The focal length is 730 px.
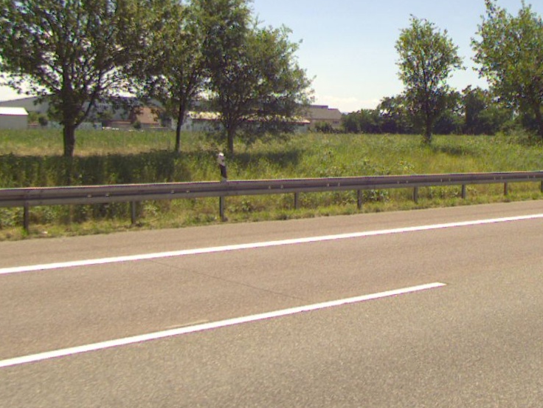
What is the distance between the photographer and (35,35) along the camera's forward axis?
69.0 ft

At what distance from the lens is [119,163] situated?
58.1 ft

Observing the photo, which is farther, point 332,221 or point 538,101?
point 538,101

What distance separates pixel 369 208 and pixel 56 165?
279 inches

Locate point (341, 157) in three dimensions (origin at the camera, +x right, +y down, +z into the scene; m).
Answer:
(2.11, -1.31, 21.67)

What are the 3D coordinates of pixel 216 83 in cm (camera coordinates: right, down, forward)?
(-163, -349, 2207)

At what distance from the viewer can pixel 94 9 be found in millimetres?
18263

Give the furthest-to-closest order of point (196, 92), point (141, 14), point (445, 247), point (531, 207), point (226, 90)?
point (196, 92) > point (226, 90) > point (141, 14) > point (531, 207) > point (445, 247)

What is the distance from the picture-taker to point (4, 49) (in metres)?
18.2

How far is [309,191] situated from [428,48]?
1308 cm

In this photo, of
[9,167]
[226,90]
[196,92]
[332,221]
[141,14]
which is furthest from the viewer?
[196,92]

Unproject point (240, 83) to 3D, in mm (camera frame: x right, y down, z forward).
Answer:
(-903, -3378, 21367)

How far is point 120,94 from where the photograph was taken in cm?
2068

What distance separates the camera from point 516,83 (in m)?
32.3

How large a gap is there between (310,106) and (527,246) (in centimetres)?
1321

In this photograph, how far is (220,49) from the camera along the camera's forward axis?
22.4 metres

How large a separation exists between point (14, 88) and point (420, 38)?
52.6 ft

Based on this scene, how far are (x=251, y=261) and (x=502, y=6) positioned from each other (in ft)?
91.6

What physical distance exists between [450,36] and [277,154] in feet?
38.0

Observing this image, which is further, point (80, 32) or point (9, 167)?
point (80, 32)

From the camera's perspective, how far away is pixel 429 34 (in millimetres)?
28861

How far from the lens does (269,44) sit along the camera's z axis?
71.9ft
